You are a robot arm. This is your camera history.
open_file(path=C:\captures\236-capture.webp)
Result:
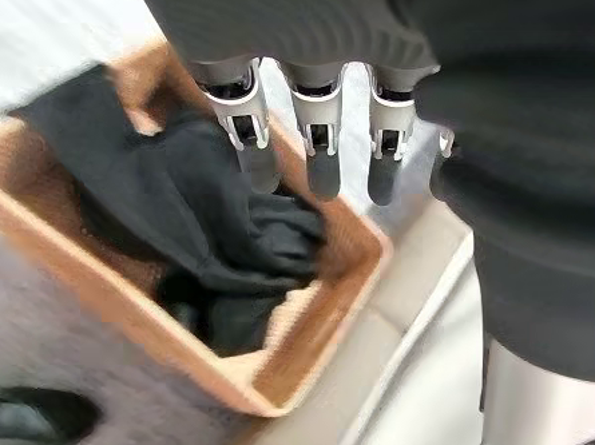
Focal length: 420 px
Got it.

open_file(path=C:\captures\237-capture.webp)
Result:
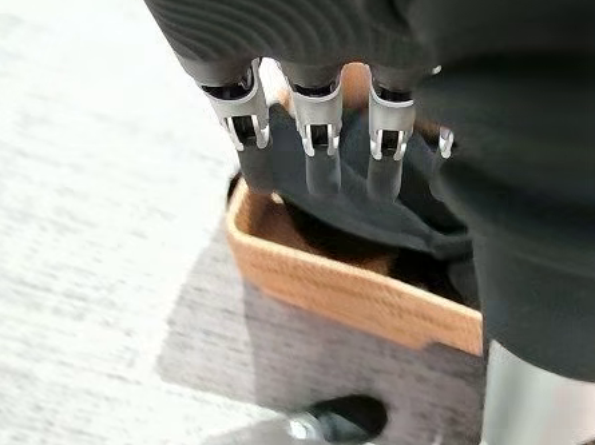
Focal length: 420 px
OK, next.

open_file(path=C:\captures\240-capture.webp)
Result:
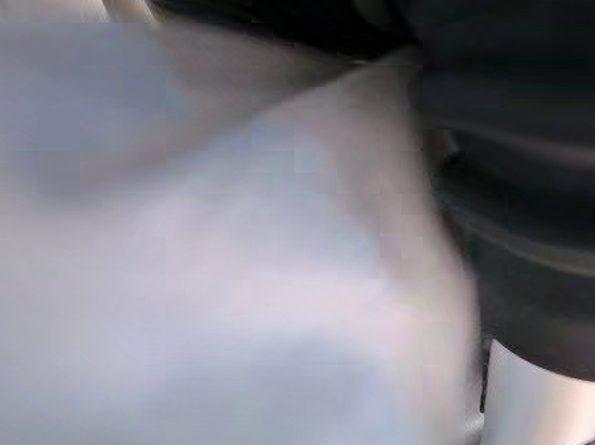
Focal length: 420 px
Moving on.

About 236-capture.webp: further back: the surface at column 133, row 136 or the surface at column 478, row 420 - The surface at column 133, row 136
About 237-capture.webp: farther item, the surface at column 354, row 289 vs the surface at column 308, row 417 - The surface at column 308, row 417
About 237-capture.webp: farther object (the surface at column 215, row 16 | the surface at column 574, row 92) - The surface at column 215, row 16
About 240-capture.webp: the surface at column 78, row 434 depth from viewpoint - 92 mm
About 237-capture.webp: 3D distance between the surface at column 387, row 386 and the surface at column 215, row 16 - 570 mm
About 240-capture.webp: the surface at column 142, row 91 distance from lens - 111 mm
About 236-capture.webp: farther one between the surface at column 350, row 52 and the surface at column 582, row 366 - The surface at column 350, row 52
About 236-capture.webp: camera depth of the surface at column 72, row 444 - 515 mm
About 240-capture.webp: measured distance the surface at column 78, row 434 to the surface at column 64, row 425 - 3 mm
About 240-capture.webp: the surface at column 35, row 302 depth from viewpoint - 98 mm
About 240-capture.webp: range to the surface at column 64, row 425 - 92 mm
